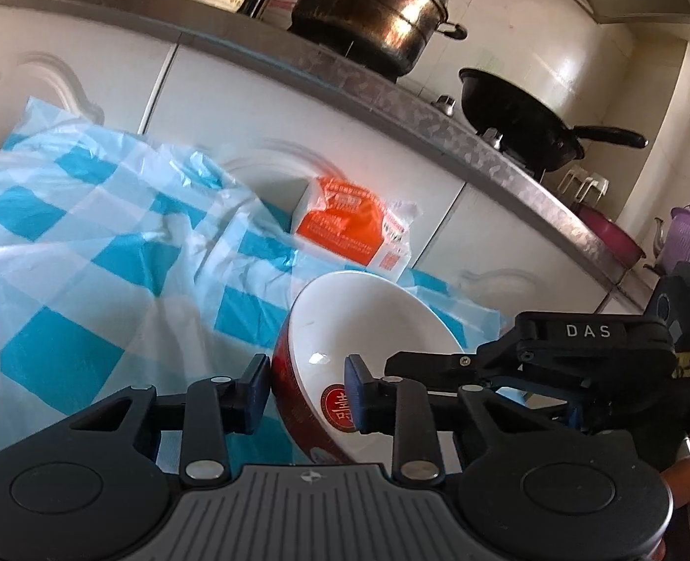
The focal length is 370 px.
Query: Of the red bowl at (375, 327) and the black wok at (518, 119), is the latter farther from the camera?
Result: Yes.
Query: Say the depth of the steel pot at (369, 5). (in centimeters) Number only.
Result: 41
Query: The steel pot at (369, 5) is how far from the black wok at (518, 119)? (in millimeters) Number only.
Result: 308
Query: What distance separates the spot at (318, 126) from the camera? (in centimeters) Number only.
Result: 38
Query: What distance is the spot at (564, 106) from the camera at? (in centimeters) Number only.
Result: 78
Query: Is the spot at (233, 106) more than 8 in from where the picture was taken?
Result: Yes.
